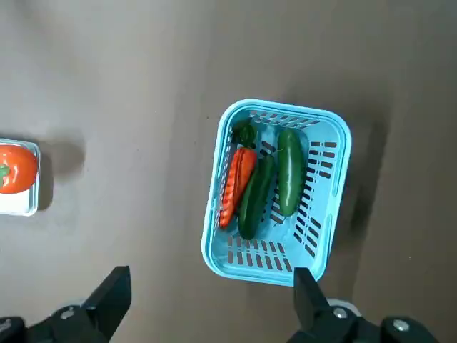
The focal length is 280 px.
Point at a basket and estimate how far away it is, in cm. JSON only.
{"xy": [295, 241], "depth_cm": 54.0}
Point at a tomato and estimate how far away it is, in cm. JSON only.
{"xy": [18, 161], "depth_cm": 46.8}
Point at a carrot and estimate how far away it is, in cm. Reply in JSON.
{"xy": [245, 157], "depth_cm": 51.6}
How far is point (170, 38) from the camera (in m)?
0.530
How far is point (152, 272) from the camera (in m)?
0.589
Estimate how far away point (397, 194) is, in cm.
57.6
